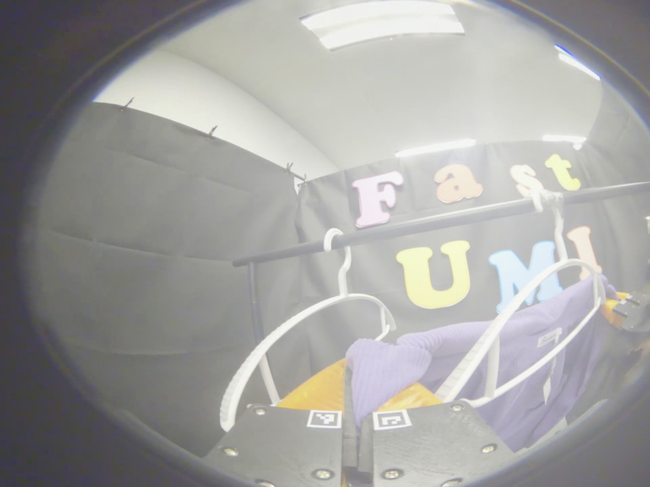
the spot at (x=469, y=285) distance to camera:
70.5 centimeters
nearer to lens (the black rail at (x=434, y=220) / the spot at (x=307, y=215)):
The black rail at (x=434, y=220)
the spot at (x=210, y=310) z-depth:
71.1 centimeters
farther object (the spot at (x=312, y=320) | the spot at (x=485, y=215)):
The spot at (x=312, y=320)
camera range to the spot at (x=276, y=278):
97.5 centimeters
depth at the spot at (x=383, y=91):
162.7 centimeters
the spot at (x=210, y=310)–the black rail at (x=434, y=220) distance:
81.6 centimeters
